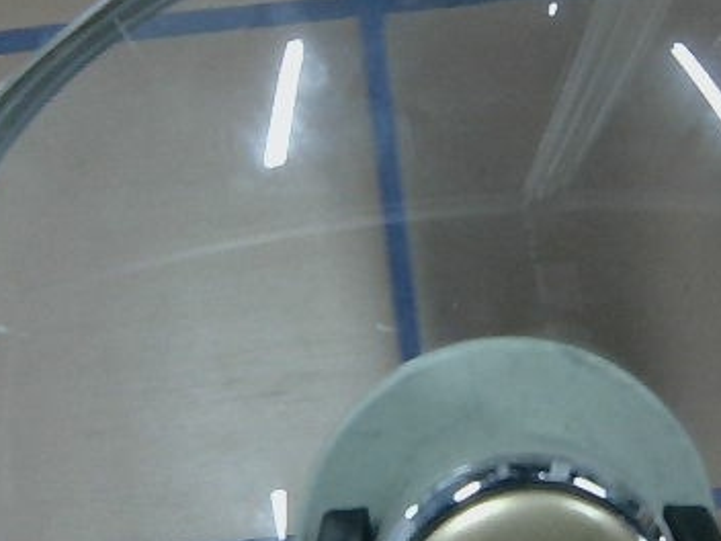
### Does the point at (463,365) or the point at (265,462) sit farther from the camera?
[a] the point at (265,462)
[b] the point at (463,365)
a

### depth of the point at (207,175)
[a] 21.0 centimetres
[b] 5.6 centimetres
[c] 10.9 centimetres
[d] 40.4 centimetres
d

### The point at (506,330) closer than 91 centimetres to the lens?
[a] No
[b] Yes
b

